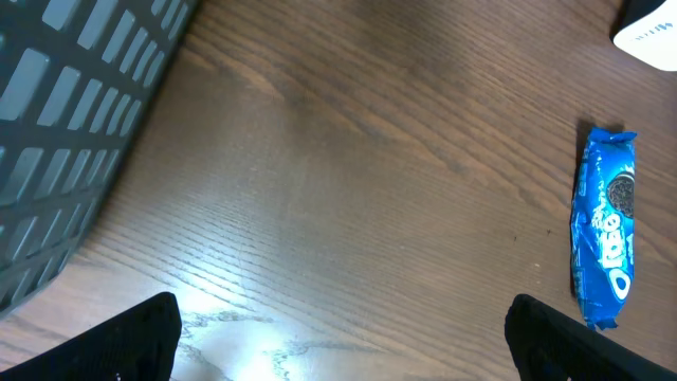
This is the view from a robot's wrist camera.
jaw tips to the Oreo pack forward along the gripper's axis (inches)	8.7
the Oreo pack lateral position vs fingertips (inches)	10.1 to the right
